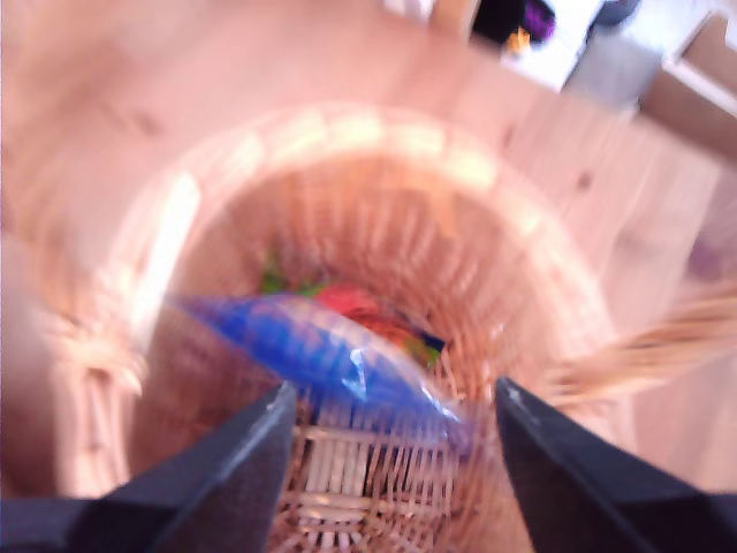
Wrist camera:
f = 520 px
camera-to-basket at (x=347, y=128) distance - 19.9 cm.
Euclidean pixel (x=601, y=387)–the basket at (x=347, y=128) - 12.8 cm.
pixel (x=340, y=295)-pixel (x=323, y=45) closer to camera - Pixel (x=340, y=295).
